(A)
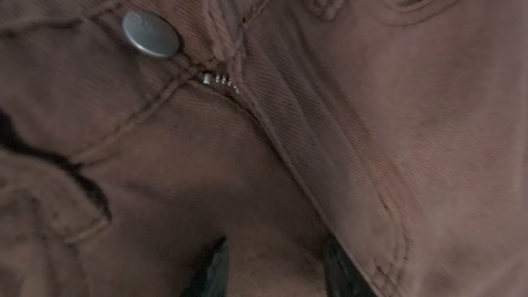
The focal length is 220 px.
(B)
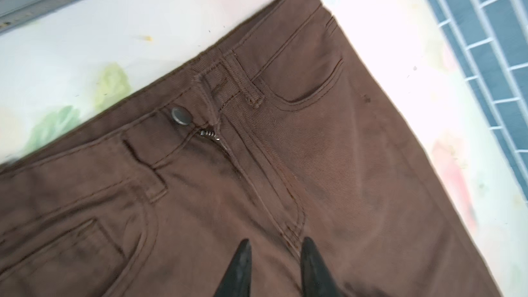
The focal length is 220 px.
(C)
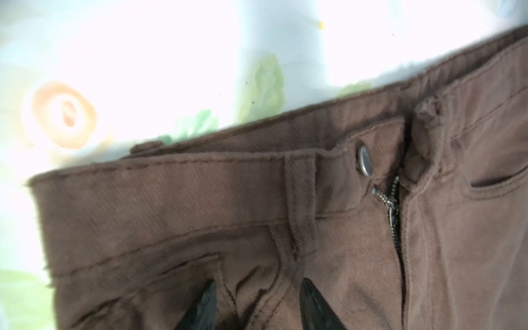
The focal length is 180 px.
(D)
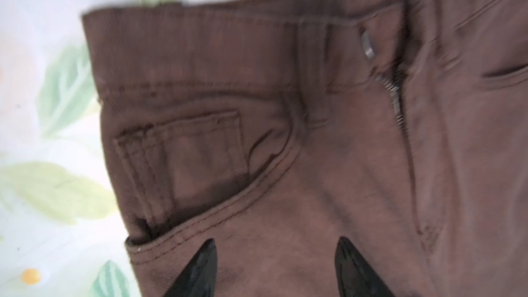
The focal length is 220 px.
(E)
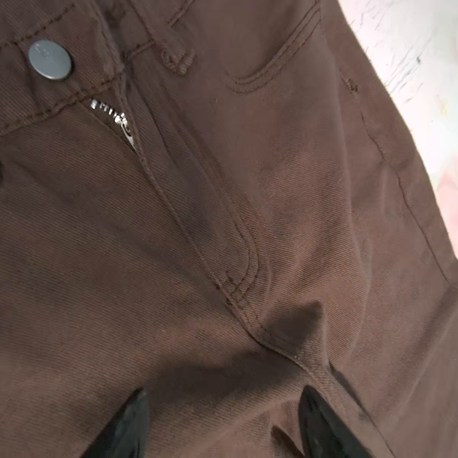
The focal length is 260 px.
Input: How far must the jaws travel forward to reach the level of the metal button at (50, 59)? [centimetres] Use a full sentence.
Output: Looking down the gripper's axis, the fingertips are behind the metal button at (50, 59) by 8.3 cm.
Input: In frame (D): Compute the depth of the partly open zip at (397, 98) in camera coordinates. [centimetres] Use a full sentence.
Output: The partly open zip at (397, 98) is at a depth of 15.5 cm.
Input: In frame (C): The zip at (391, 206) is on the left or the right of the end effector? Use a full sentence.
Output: To reach the zip at (391, 206), the hand has to go right.
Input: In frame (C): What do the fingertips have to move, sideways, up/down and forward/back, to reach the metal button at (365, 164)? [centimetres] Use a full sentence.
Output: I can touch the metal button at (365, 164) with my fingertips by moving 6.7 cm to the right, 4.4 cm up and 4.2 cm forward.
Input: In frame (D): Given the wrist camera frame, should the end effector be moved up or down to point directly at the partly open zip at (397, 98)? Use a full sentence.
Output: Seen from the hand camera, aiming at the partly open zip at (397, 98) calls for a shift up.
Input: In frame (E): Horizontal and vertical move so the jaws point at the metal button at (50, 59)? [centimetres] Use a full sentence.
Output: For the TCP to aim directly at the metal button at (50, 59), the required in-plane correction is 7.8 cm to the left and 10.7 cm up.
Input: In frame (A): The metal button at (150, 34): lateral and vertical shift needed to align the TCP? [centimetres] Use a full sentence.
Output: Centering the claw on the metal button at (150, 34) means moving it 4.4 cm to the left and 7.9 cm up.
